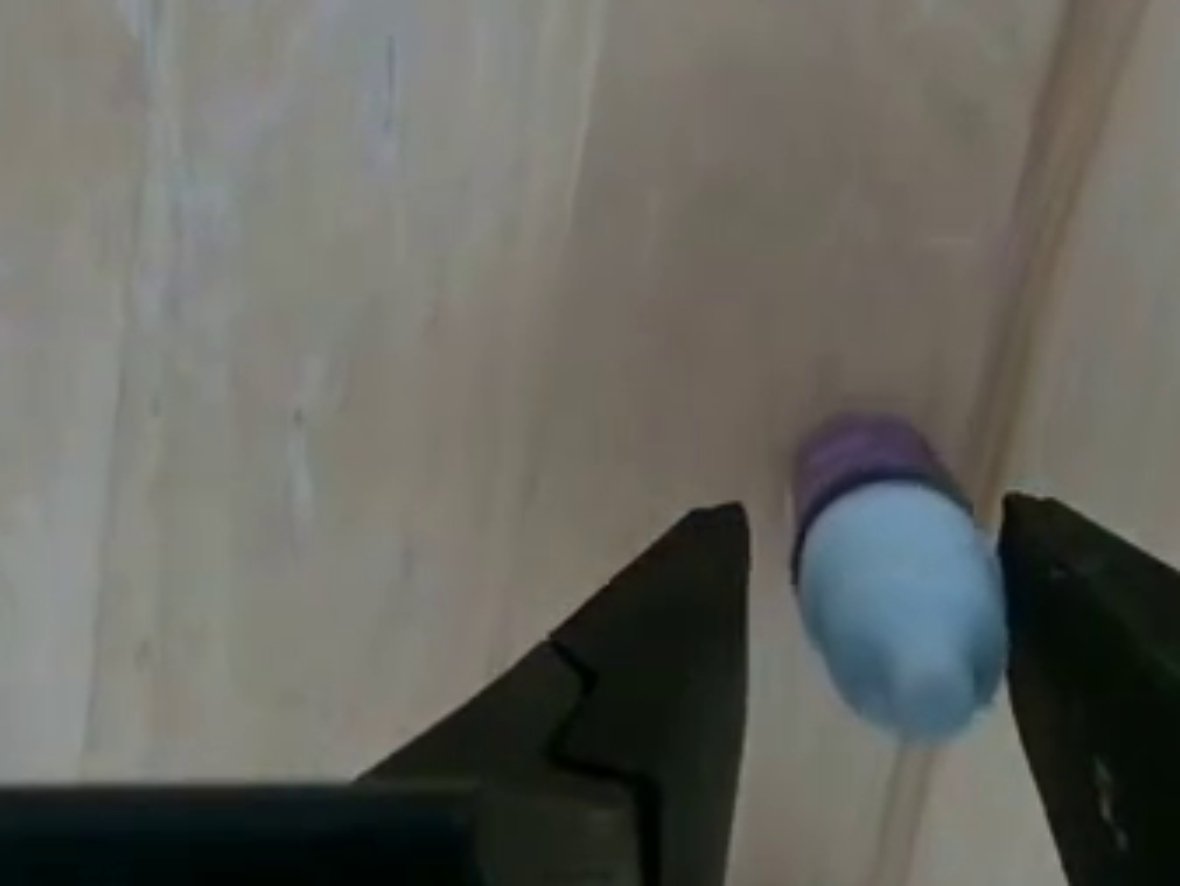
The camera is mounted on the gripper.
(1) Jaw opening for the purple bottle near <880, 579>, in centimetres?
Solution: 1.7 centimetres
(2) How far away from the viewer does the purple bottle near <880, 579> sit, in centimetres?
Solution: 9.4 centimetres
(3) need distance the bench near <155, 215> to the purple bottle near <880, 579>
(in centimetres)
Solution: 8.7 centimetres
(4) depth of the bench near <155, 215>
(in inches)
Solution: 4.8 inches
